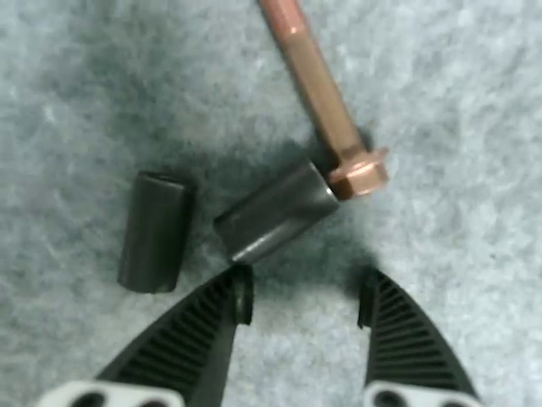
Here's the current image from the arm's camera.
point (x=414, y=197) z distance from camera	11.0 cm
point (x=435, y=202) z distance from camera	11.0 cm
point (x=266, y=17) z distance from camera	10.4 cm
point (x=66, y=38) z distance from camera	11.0 cm
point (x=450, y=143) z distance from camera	10.7 cm
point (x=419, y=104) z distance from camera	10.5 cm
